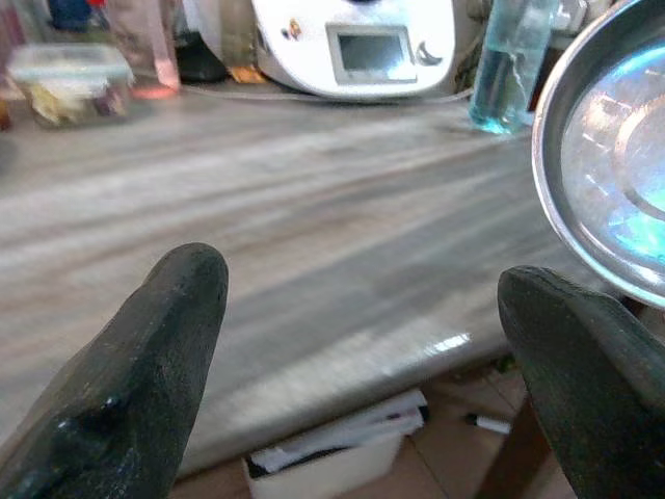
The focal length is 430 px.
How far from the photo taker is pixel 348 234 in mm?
299

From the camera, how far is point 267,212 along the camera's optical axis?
1.046 feet

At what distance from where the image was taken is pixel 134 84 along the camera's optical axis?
1.850 feet

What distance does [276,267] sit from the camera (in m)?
0.263

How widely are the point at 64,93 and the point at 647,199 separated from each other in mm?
504

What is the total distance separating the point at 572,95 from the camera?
0.196 metres

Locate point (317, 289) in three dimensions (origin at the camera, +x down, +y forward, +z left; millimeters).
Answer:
(23, 248, 12)

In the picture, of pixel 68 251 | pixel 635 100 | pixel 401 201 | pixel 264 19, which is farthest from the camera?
pixel 264 19

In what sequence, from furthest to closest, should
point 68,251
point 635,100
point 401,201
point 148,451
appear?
point 401,201, point 68,251, point 635,100, point 148,451

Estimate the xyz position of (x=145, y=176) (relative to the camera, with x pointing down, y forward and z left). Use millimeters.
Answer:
(-63, 362, 165)

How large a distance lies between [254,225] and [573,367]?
0.254m

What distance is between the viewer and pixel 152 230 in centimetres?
29.2

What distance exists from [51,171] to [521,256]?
38.4 centimetres

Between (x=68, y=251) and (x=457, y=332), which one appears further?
(x=68, y=251)

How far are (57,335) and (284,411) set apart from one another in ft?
0.399

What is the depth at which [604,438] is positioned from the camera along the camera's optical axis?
0.216 feet

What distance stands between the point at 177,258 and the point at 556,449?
8.3 centimetres

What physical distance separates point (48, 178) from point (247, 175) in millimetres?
163

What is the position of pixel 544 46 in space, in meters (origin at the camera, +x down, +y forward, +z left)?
(-0.237, 0.490, -0.240)

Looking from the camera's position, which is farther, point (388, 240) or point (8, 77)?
point (8, 77)

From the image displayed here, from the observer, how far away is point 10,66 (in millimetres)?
430

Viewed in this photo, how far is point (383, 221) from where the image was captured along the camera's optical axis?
12.50 inches

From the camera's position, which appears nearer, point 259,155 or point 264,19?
point 259,155
